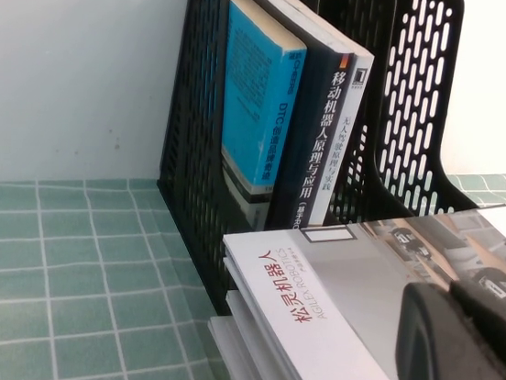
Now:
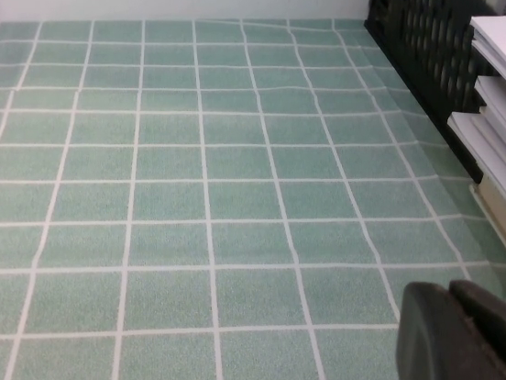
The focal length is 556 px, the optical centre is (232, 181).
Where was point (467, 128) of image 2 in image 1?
[221, 334]
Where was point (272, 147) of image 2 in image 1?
[56, 339]
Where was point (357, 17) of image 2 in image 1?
[150, 177]
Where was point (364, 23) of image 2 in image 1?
[156, 182]
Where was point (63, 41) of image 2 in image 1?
out of view
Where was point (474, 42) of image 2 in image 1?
[225, 259]
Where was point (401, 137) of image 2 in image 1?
[179, 316]
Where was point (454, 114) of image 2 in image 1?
[212, 317]
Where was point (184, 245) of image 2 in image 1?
out of view
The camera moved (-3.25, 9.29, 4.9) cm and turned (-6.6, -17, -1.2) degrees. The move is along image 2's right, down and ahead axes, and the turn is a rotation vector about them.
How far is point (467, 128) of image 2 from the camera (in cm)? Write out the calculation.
Same point in image 1: (221, 334)
Lens distortion: small
With the camera's turn undone = (221, 334) rotated by (6.6, 17, 1.2) degrees = (386, 272)
Parallax in y = 272 − 128 = 144 px
Pixels from centre = 272 − 181 = 91 px
Depth = (focal length × move down − pixels from centre × move ahead) ÷ parallax = (556 × 9.29 − 91 × 4.9) ÷ 144 = (5165.24 − 445.9) ÷ 144 = 4719.34 ÷ 144 = 32.8 cm
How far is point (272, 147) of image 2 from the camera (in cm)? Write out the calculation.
Same point in image 1: (56, 339)
Lens distortion: small
With the camera's turn undone = (56, 339) rotated by (6.6, 17, 1.2) degrees = (226, 264)
Parallax in y = 264 − 147 = 117 px
Pixels from centre = 264 − 181 = 83 px
Depth = (focal length × move down − pixels from centre × move ahead) ÷ parallax = (556 × 9.29 − 83 × 4.9) ÷ 117 = (5165.24 − 406.7) ÷ 117 = 4758.54 ÷ 117 = 40.7 cm
